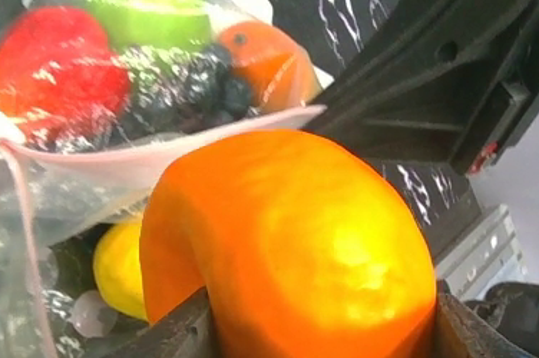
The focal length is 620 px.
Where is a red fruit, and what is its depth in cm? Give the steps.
Pixel: (50, 76)
Edge pixels: (4, 36), (107, 126)
Apparent size = √((107 - 4)² + (126 - 36)²) = 137 px
Actual size ≈ 5.7 cm
Depth = focal length × actual size / apparent size = 620 × 5.7 / 137 = 25.8 cm
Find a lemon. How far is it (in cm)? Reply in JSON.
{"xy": [118, 268], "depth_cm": 31.1}
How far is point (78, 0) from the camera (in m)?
0.288
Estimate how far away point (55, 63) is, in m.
0.267
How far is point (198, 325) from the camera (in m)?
0.121
